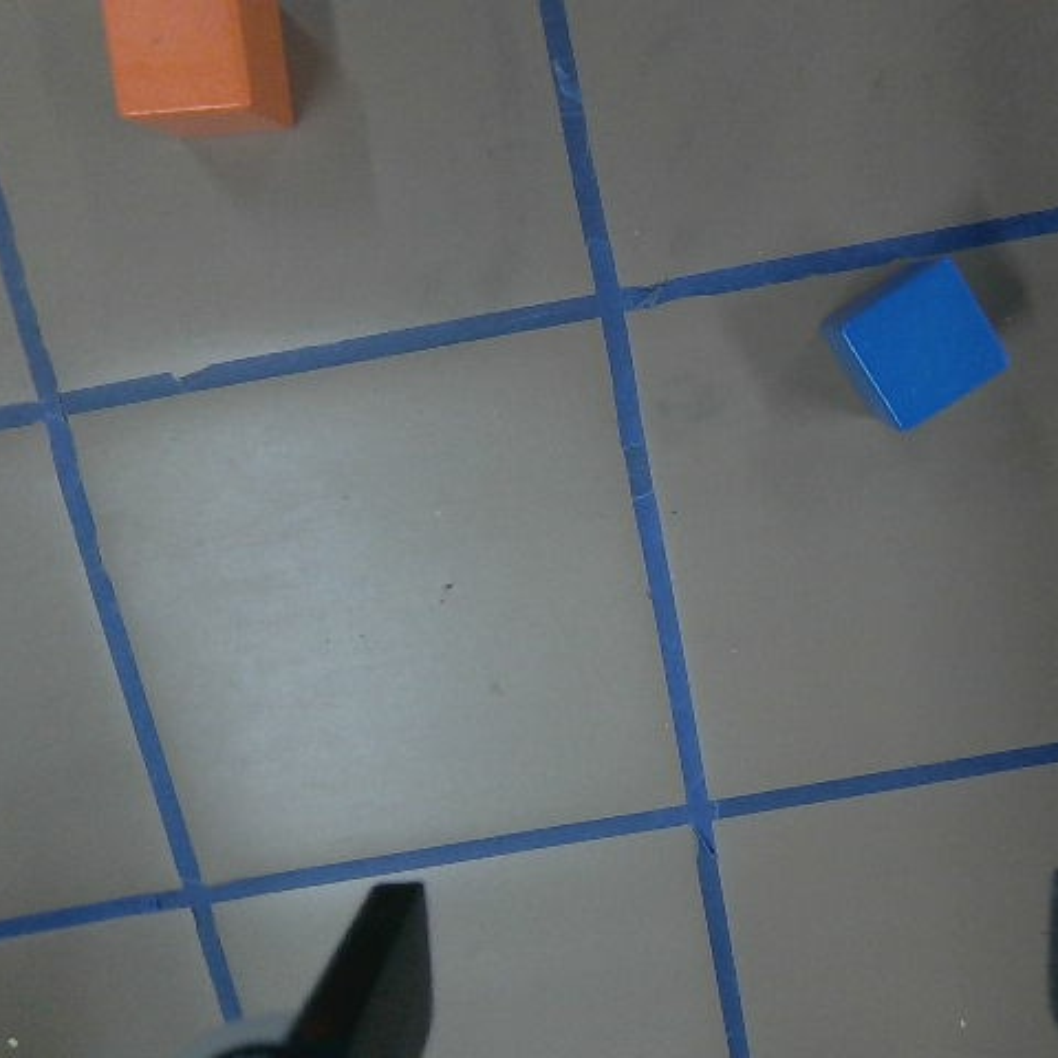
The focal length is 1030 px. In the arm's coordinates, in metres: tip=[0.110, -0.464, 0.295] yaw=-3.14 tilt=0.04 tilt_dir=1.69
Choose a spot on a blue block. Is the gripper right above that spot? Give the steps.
Blue block: pixel (913, 342)
Going straight down, the gripper lands at: (682, 557)
Offset right in the image ≈ 0.088 m
Offset up in the image ≈ 0.092 m
Image right, in the arm's axes = (cos(yaw), sin(yaw)) = (cos(-3.14), sin(-3.14)) = (-1.000, -0.002)
Image up, in the arm's axes = (-sin(yaw), cos(yaw)) = (0.002, -1.000)
Move = offset right × image right + offset up × image up = 0.088 × (-1.000, -0.002) + 0.092 × (0.002, -1.000) = (-0.088, -0.092) m
Target = tip + move = (0.110, -0.464) + (-0.088, -0.092) = (0.022, -0.556) m
Distance to move = √((-0.088)² + (-0.092)²) = 0.127 m
Lined up (within 0.02 m)? 0.127 ≥ 0.02, so no
